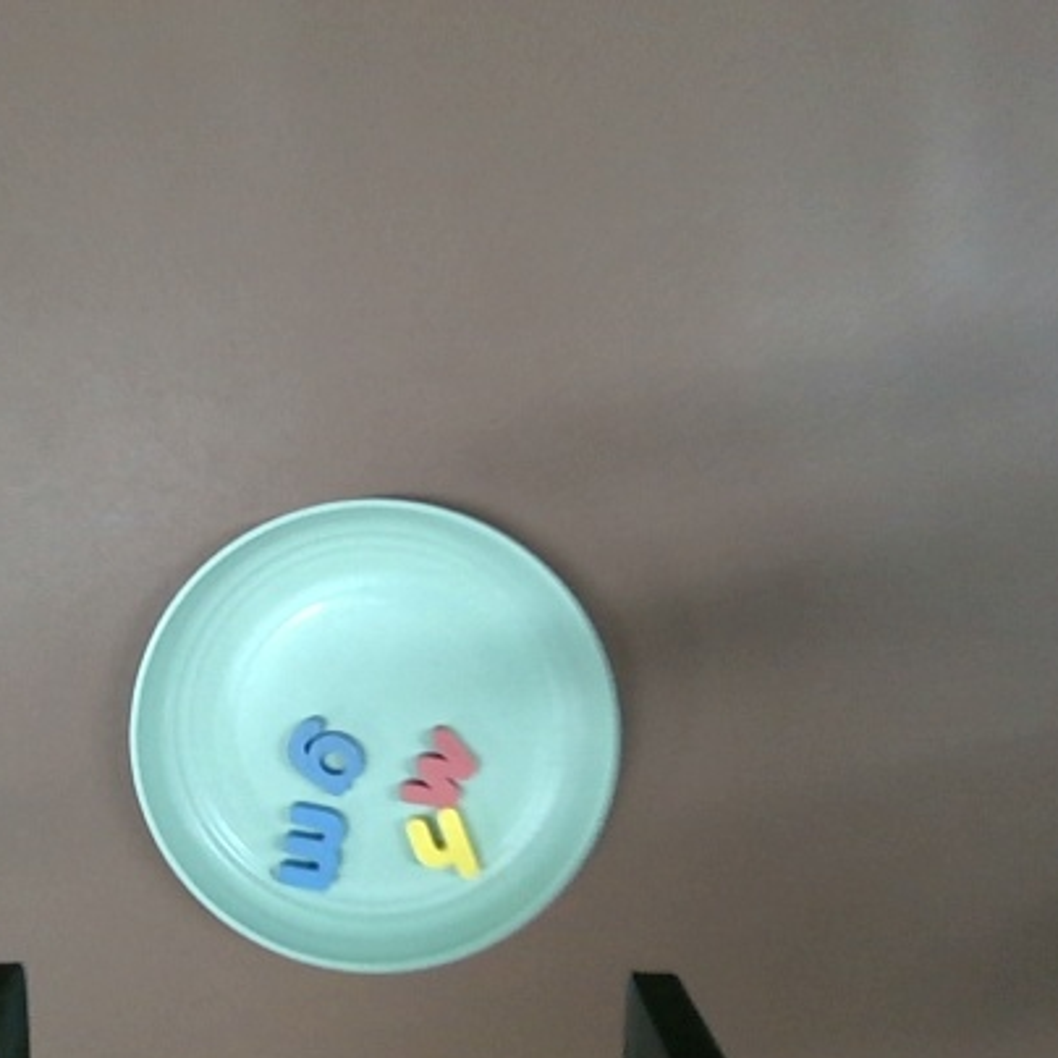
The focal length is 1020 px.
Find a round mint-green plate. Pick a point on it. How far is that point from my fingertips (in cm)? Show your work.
Where the fingertips would meet: pixel (329, 1023), depth: about 16.4 cm
Round mint-green plate: pixel (394, 621), depth: about 42.5 cm
Forward = object depth - fingertip depth = 42.5 - 16.4 = 26.1 cm
Right of the fingertips: about 1.1 cm
Down from the fingertips: about -7.0 cm
Total distance = sqrt(forward^2 + right^2 + down^2) = sqrt(26.1^2 + 1.1^2 + (-7.0)^2) = 27.0 cm
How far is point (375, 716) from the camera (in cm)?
43.3
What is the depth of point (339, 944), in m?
0.435
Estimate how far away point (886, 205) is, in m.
0.404
